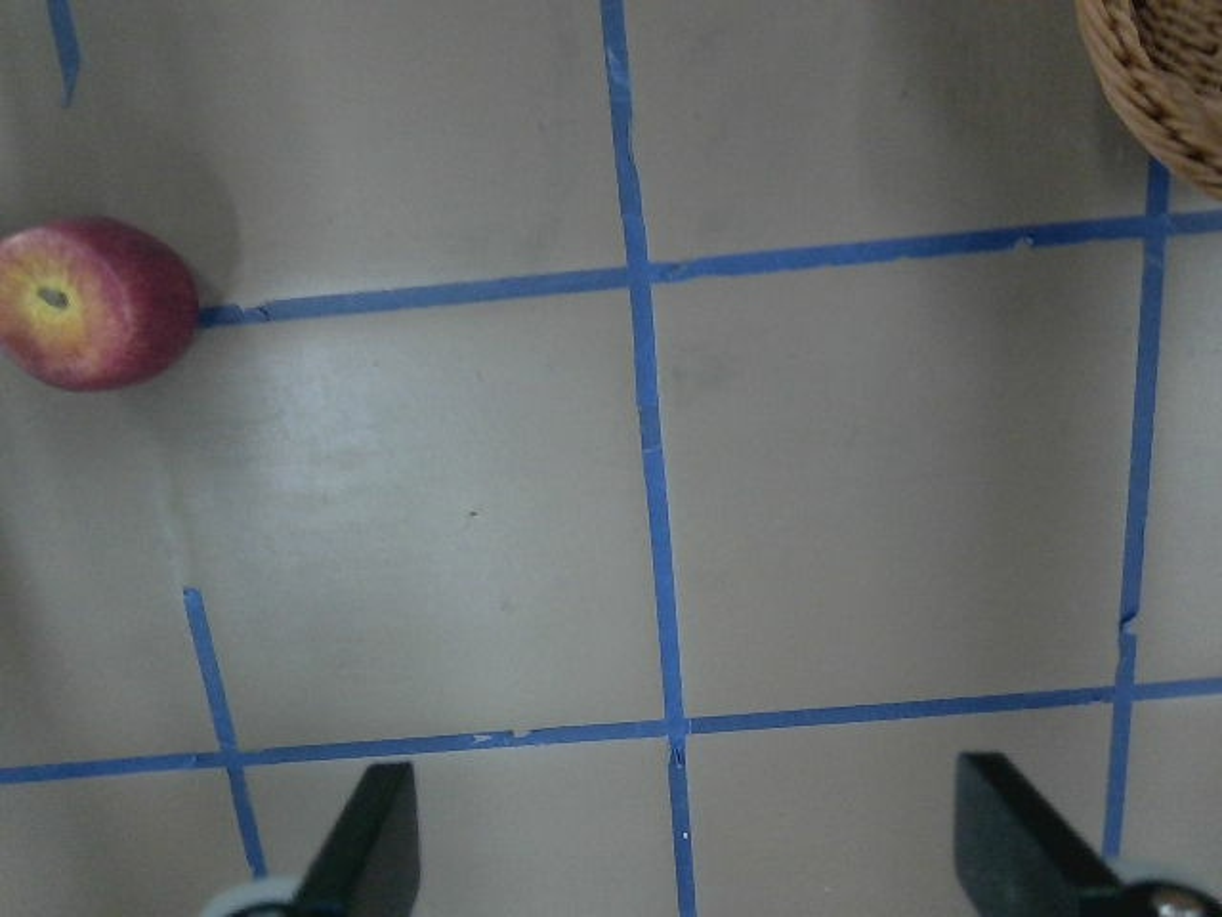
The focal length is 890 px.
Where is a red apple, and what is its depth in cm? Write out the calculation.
Location: (100, 300)
Edges: (99, 218), (99, 388)
Size in pixels = 388 - 218 = 170 px
True size ≈ 7.2 cm
Depth = focal length × true size / size in pixels = 890 × 7.2 / 170 = 37.7 cm
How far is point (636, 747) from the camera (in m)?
0.484
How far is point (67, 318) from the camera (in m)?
0.362
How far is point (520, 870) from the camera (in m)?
0.507
